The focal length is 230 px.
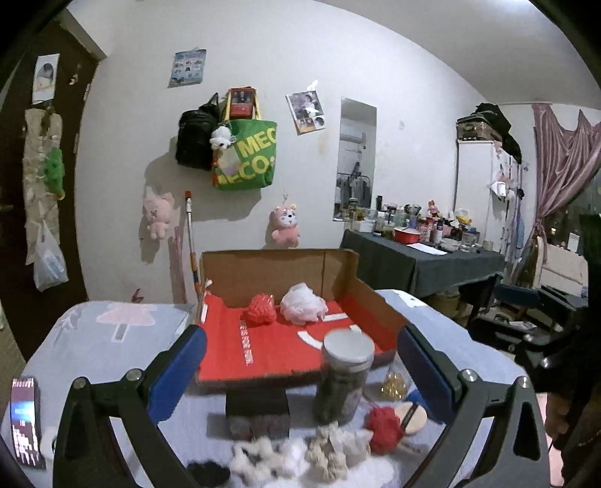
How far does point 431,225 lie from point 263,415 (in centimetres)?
154.1

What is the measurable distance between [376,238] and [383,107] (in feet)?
3.34

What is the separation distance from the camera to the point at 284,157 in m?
1.28

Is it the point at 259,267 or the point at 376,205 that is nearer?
the point at 259,267

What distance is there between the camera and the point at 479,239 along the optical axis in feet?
5.14

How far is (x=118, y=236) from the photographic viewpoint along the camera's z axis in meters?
1.08

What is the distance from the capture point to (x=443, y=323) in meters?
0.49

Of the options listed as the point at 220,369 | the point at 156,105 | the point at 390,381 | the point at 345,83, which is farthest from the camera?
the point at 345,83

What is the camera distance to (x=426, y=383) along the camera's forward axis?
72mm

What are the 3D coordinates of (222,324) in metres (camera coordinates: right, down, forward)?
(-0.154, 0.128, 0.425)

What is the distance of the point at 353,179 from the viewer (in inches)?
57.52

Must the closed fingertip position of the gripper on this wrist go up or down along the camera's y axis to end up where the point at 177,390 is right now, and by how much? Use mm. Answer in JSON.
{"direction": "down", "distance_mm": 17}

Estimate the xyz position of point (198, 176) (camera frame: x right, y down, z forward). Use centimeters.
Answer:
(-58.5, -47.6, 115.7)

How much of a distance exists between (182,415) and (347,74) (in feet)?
6.09

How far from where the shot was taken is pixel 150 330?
1.251ft

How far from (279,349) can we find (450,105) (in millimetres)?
2521

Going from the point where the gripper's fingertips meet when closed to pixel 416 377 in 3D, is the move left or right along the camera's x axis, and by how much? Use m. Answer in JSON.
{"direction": "right", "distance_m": 0.050}

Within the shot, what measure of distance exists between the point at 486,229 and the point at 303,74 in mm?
1849

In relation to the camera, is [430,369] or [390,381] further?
[390,381]

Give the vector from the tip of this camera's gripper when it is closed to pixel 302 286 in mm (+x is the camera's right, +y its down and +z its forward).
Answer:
(3, 22, 371)

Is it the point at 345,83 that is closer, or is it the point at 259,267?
the point at 259,267

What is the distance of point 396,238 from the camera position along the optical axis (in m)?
1.31

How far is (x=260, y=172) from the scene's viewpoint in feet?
3.55

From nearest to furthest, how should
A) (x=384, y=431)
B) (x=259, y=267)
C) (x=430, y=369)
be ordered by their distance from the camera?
(x=430, y=369), (x=384, y=431), (x=259, y=267)

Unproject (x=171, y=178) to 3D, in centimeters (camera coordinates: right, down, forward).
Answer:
(-73.9, -46.7, 110.6)

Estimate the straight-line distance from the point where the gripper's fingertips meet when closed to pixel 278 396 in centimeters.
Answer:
15.0

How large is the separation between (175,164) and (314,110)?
908mm
